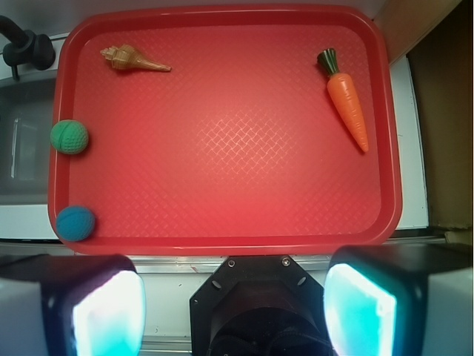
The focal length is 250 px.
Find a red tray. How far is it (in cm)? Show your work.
Pixel: (229, 147)
Opposite edges: (89, 133), (396, 126)
Span in pixels = sqrt((396 - 89)^2 + (133 - 126)^2) = 307 px
Real span ≈ 39.6 cm
Distance = focal length * real span / span in pixels = 250 * 39.6 / 307 = 32.2 cm
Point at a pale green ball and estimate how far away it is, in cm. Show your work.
Pixel: (69, 137)
Opposite edges: (50, 137), (88, 137)
Span in pixels = 88 - 50 = 38 px
Real span ≈ 4.5 cm
Distance = focal length * real span / span in pixels = 250 * 4.5 / 38 = 29.6 cm
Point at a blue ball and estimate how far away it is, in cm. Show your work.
Pixel: (75, 222)
Opposite edges: (55, 223), (95, 223)
Span in pixels = 95 - 55 = 40 px
Real span ≈ 4.4 cm
Distance = focal length * real span / span in pixels = 250 * 4.4 / 40 = 27.5 cm
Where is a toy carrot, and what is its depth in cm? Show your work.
Pixel: (346, 101)
Opposite edges: (334, 104), (357, 96)
Span in pixels = sqrt((357 - 334)^2 + (104 - 96)^2) = 24 px
Real span ≈ 2.9 cm
Distance = focal length * real span / span in pixels = 250 * 2.9 / 24 = 30.2 cm
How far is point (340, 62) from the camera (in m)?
0.319
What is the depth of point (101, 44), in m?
0.331
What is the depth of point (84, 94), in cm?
32.4
